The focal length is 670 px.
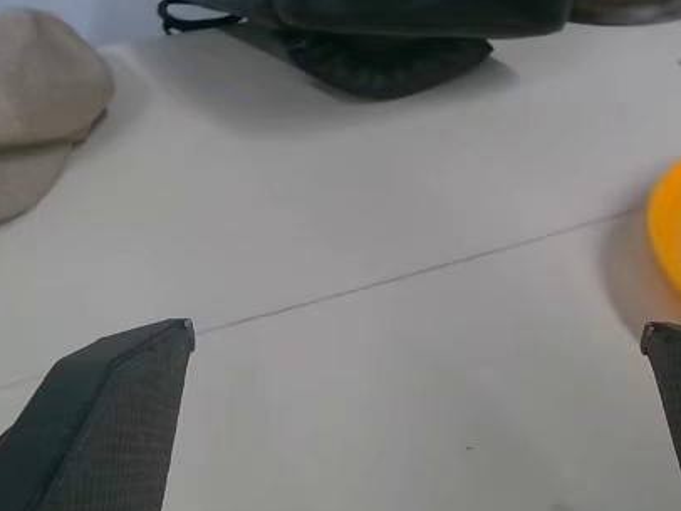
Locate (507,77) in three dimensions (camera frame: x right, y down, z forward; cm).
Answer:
(11.9, -12.6, 47.5)

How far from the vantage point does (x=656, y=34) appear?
51.5 centimetres

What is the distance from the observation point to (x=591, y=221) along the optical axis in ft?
1.065

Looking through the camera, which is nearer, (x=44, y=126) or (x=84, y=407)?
(x=84, y=407)

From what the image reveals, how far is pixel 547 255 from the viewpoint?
307 millimetres

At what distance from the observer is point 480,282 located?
11.68 inches

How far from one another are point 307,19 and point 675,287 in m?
0.245

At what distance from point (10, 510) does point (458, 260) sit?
26.9 centimetres

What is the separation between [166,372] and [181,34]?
575 mm

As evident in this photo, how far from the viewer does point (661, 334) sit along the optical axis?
3.80 inches

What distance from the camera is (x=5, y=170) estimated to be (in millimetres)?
406

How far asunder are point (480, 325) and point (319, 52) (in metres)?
0.257

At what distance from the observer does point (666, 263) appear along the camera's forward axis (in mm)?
259

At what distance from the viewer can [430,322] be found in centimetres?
27.9

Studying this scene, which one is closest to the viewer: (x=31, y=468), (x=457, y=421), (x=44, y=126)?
(x=31, y=468)

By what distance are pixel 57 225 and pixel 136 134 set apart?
114mm

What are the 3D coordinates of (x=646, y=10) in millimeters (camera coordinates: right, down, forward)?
(249, -199, 540)

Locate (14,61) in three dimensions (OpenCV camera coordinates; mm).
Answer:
(-201, -120, 418)

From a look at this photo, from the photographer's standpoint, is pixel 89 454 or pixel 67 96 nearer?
pixel 89 454

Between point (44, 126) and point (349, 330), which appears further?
point (44, 126)

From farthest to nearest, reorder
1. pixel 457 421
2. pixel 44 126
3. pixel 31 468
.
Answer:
1. pixel 44 126
2. pixel 457 421
3. pixel 31 468

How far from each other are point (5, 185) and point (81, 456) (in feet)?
1.254

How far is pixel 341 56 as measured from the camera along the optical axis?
0.451 meters
